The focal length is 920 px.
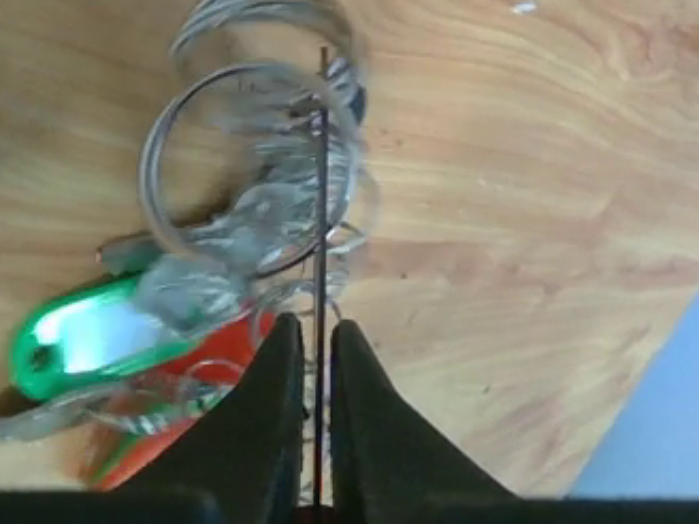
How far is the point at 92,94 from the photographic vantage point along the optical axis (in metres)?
0.162

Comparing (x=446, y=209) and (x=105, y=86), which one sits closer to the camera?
(x=105, y=86)

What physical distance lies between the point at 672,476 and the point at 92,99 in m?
0.760

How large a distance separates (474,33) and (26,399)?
5.84 inches

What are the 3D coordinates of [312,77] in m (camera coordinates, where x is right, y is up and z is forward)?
(-0.008, 0.040, 0.198)

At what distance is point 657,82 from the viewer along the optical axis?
38.5cm

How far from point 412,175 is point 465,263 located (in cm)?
7.9

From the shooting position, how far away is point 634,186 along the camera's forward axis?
0.444 metres

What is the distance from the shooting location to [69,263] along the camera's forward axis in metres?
0.183

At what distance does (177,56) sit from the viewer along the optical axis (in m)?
0.171

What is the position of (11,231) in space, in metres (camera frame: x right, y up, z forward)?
(-0.062, 0.006, 0.166)

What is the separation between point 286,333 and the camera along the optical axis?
0.127 meters

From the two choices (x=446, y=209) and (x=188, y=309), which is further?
(x=446, y=209)

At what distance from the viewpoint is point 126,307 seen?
19.5 centimetres

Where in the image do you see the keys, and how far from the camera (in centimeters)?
[86,339], 19.3 centimeters

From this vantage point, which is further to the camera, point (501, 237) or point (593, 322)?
point (593, 322)

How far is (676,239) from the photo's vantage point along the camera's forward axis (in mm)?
581

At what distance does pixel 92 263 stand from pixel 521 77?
6.17 inches
